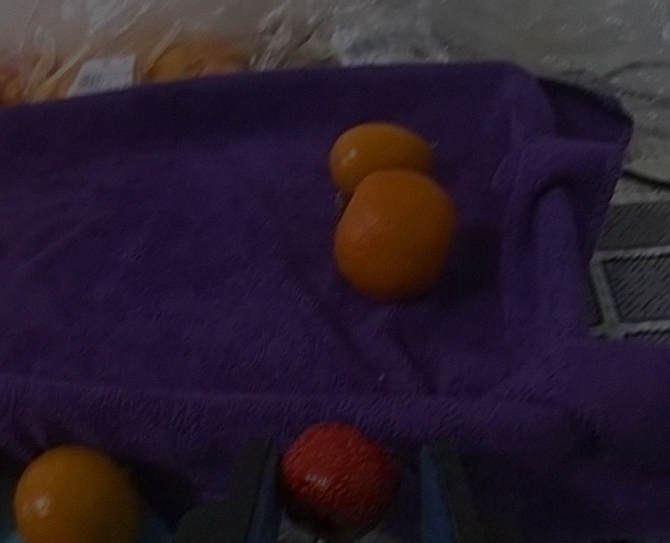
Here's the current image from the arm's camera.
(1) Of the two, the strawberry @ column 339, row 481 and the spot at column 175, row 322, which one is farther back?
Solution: the spot at column 175, row 322
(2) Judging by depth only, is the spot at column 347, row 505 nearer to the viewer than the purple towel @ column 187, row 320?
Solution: yep
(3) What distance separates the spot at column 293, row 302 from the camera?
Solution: ~0.210 m
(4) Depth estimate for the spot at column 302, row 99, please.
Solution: ~0.299 m
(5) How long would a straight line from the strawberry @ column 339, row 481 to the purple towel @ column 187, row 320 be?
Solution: ~0.122 m
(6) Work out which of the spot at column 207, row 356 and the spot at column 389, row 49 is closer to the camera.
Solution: the spot at column 207, row 356
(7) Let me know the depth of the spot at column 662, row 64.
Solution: ~0.314 m
